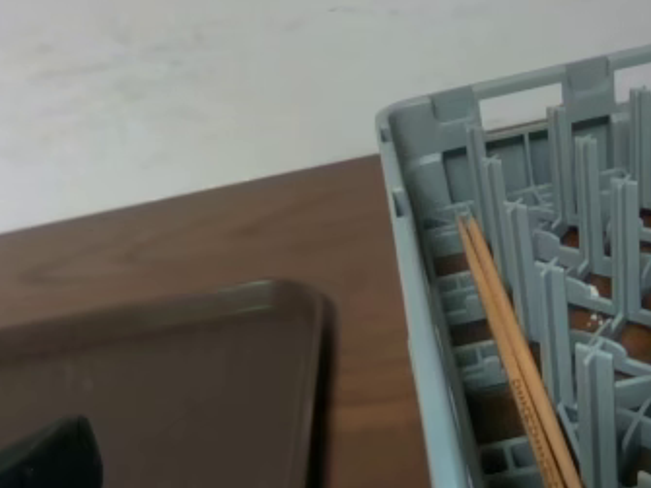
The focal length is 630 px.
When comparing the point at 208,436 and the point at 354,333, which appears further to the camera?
the point at 354,333

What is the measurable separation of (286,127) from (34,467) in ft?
1.788

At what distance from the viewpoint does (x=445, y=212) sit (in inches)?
17.99

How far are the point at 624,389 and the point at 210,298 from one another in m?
0.284

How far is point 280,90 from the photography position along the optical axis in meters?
0.594

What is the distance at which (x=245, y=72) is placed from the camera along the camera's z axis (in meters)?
0.587

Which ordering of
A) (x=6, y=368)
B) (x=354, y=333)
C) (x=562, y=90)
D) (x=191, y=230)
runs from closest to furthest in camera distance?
(x=354, y=333) → (x=562, y=90) → (x=6, y=368) → (x=191, y=230)

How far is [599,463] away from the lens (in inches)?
8.89

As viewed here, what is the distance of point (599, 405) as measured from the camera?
21.2 centimetres

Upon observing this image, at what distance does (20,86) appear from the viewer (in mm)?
609

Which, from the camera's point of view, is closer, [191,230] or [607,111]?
[607,111]

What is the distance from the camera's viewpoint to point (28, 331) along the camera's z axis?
0.484 m

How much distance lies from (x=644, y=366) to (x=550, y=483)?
8.4cm

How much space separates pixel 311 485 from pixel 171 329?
18.3cm

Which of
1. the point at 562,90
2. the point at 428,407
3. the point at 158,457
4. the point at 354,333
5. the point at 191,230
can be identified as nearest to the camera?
the point at 428,407

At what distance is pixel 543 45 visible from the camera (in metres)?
0.556

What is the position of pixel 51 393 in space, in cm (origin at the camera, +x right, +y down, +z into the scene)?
(-17.2, 9.5, 42.4)

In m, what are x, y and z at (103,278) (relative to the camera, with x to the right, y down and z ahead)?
(-0.180, 0.029, 0.545)

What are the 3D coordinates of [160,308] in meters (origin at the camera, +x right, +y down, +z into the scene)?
(-0.115, 0.045, 0.465)

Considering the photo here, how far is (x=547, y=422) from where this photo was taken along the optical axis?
0.263 meters

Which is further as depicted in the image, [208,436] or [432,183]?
[432,183]

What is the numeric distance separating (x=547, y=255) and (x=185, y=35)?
37.5 cm

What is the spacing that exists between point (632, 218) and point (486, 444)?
128 mm
